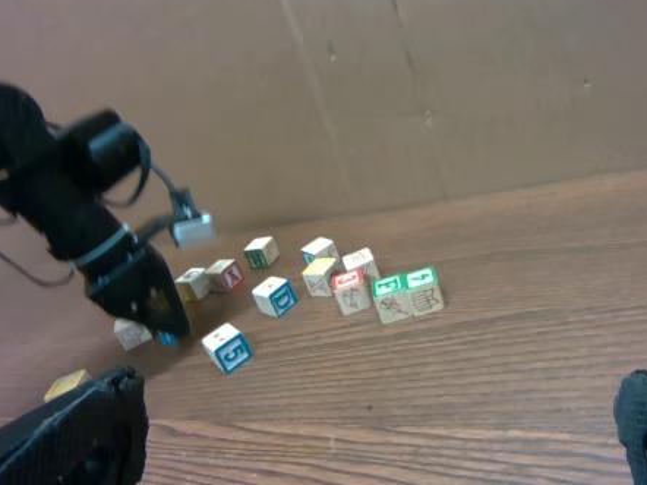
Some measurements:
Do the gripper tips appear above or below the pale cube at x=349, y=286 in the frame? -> Below.
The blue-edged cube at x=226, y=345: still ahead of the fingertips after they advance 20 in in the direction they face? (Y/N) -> N.
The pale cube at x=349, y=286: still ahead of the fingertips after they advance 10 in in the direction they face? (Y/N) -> Y.
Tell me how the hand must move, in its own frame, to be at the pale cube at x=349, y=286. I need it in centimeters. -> left by 4.5, down by 18.1 and forward by 32.2
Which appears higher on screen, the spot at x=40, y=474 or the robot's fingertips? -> The robot's fingertips.
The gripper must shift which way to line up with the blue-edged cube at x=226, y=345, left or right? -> left
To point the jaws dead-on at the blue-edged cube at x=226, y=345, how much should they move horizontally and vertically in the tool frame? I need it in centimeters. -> left by 15.7 and down by 21.8
